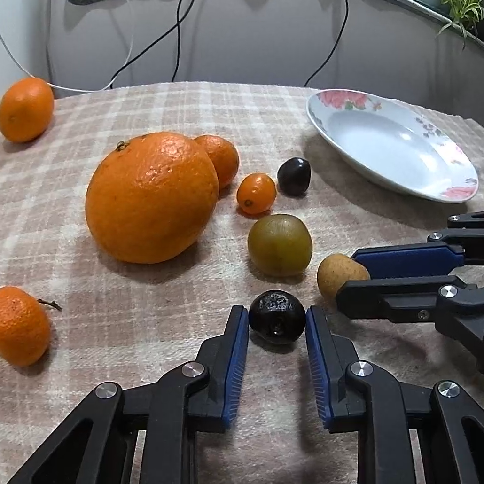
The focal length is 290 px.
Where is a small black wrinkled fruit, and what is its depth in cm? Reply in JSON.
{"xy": [276, 313], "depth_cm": 11.8}
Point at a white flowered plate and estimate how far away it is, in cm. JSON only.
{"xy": [399, 149], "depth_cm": 27.6}
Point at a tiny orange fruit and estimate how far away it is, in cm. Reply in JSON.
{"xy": [221, 152], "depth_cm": 17.5}
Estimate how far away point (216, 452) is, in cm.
9.2
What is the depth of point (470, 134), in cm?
42.0
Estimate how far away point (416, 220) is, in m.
0.212
